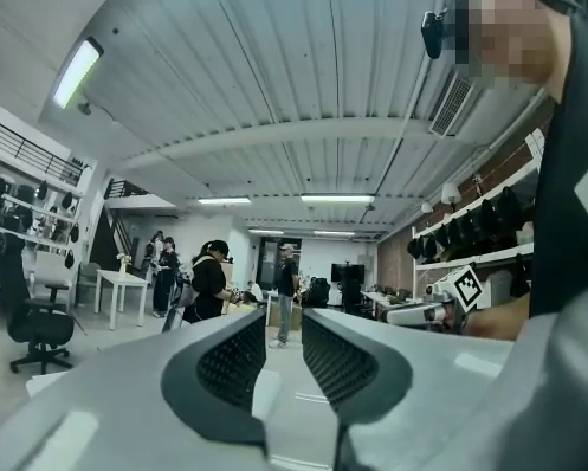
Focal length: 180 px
### Check which of the surface at 363,220 and the surface at 173,103 is farther from the camera.
surface at 363,220

### Check which of the surface at 394,219 and the surface at 275,98 is farther from the camera.
surface at 394,219

### Check which of the surface at 343,278 and the surface at 135,130 is farther from the camera.
surface at 343,278

### How far off is the surface at 363,220 from the surface at 173,103 (m)? Number only.
4.78

### Need depth of the surface at 298,221 from the camera. Answer in m. Number only.
4.84

### Distance from the surface at 135,130 to the surface at 343,278 (m)? Number only.
5.33

